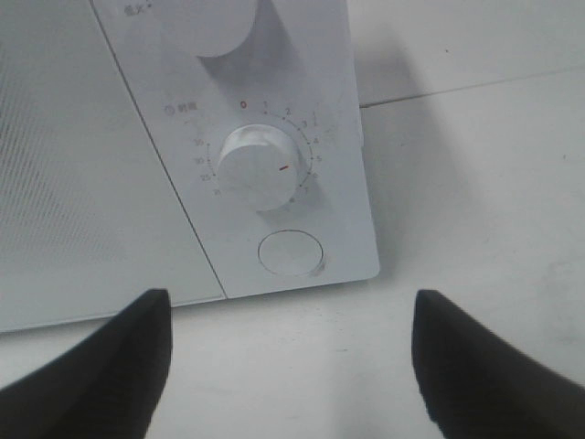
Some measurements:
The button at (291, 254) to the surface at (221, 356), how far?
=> ~74 mm
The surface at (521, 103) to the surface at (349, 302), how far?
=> ~276 mm
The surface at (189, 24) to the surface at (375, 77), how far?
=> ~398 mm
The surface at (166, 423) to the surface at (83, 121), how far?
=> ~159 mm
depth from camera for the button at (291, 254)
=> ~253 mm
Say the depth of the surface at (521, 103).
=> ~426 mm
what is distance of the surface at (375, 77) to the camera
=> ~532 mm
